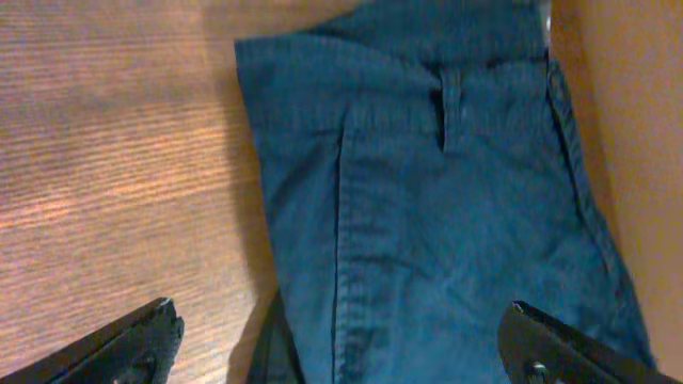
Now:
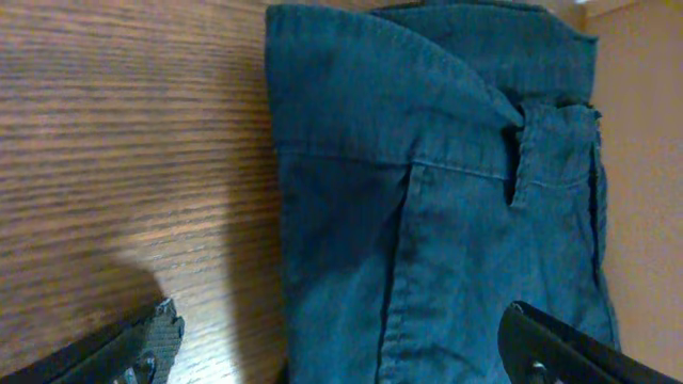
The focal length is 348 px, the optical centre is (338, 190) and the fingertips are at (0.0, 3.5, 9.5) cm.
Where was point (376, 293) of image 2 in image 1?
[328, 217]
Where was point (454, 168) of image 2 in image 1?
[382, 127]
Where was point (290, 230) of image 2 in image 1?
[265, 181]
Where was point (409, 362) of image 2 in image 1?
[360, 264]
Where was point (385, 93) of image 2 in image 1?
[316, 83]
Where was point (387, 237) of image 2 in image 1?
[332, 179]
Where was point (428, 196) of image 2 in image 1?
[361, 149]
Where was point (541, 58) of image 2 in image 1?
[464, 32]
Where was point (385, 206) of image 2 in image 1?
[327, 159]
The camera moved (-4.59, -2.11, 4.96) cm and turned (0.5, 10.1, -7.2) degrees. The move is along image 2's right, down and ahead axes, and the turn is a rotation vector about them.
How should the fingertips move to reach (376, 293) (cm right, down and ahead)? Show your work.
Same point in image 1: (328, 217)
Lens distortion: small
With the camera's turn undone = (328, 217) rotated by (-0.5, -10.1, 7.2) degrees = (262, 215)
Disparity in x = 262 − 376 = -114 px
Pixels from centre = 262 − 338 = -76 px
Depth = (focal length × move right − pixels from centre × move ahead) ÷ disparity = (348 × (-4.59) − (-76) × 4.96) ÷ (-114) = (-1597.32 − (-376.96)) ÷ (-114) = -1220.36 ÷ (-114) = 10.7 cm
Right of the camera = (x − centre x) × depth ÷ focal length = (376 − 338) × 10.7 ÷ 348 = 1.2 cm
Down from the camera = (y − centre y) × depth ÷ focal length = (293 − 190) × 10.7 ÷ 348 = 3.2 cm
From the fingertips = (right, down, depth) − fingertips = (1.2, 3.2, 10.7) − (0.0, 3.5, 9.5) = (1.2, -0.3, 1.2) cm
Would closing now pinch that exact spot? maybe
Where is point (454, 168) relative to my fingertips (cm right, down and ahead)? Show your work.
Same point in image 1: (382, 127)
Lens distortion: small
With the camera's turn undone = (382, 127) rotated by (-0.5, -10.1, 7.2) degrees = (328, 133)
Disparity in x = 328 − 454 = -126 px
Pixels from centre = 328 − 338 = -10 px
Depth = (focal length × move right − pixels from centre × move ahead) ÷ disparity = (348 × (-4.59) − (-10) × 4.96) ÷ (-126) = (-1597.32 − (-49.6)) ÷ (-126) = -1547.72 ÷ (-126) = 12.3 cm
Right of the camera = (x − centre x) × depth ÷ focal length = (454 − 338) × 12.3 ÷ 348 = 4.1 cm
Down from the camera = (y − centre y) × depth ÷ focal length = (168 − 190) × 12.3 ÷ 348 = -0.8 cm
From the fingertips = (right, down, depth) − fingertips = (4.1, -0.8, 12.3) − (0.0, 3.5, 9.5) = (4.1, -4.3, 2.8) cm
Would closing now pinch that exact spot? no
